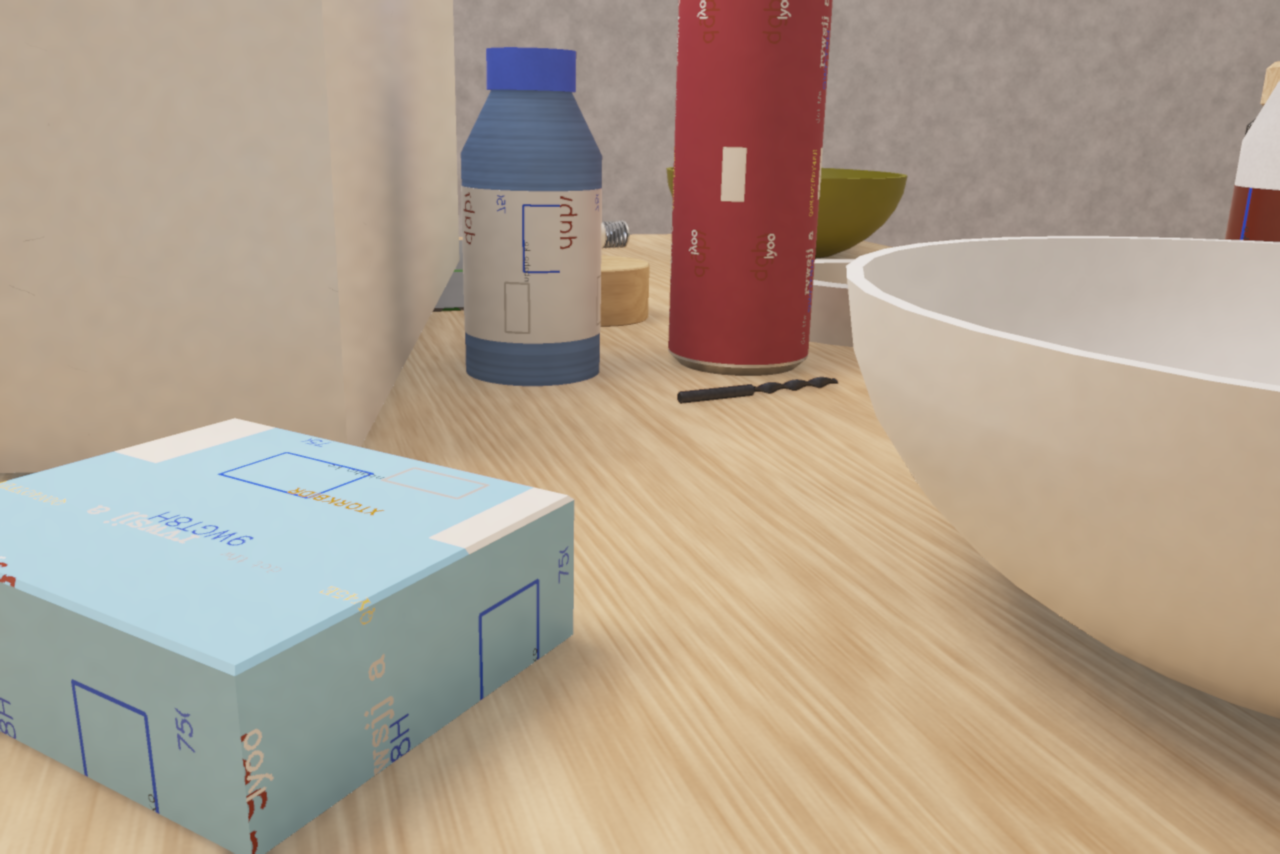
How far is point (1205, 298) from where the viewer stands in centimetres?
26.7

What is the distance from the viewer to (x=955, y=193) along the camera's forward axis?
11.168 ft

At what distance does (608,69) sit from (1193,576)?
336.7cm

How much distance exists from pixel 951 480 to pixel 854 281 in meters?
0.041

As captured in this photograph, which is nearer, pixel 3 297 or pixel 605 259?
pixel 3 297

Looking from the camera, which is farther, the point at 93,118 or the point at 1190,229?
the point at 1190,229

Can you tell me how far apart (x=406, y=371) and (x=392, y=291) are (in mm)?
38

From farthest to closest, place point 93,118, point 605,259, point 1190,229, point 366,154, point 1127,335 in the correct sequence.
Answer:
1. point 1190,229
2. point 605,259
3. point 366,154
4. point 1127,335
5. point 93,118

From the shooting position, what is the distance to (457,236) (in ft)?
2.086

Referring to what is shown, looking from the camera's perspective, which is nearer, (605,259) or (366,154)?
(366,154)

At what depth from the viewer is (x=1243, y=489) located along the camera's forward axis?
0.393 ft

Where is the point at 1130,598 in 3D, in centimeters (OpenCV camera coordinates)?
(6.6, 2.3, 14.3)

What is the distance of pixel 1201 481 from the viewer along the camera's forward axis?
4.82 inches

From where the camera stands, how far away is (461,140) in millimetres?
3358

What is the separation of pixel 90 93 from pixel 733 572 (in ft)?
0.585

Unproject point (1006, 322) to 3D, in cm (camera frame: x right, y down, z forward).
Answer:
(8.9, -2.5, 25.8)

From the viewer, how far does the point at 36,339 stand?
252mm

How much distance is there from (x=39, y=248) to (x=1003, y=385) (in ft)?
0.717

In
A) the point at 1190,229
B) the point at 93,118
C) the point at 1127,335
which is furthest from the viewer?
the point at 1190,229

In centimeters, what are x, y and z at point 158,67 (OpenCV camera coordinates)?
(-10.8, -8.1, 23.8)

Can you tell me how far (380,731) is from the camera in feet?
0.481

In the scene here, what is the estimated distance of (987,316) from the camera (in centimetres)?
25.5

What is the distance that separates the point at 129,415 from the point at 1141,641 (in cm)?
22.7
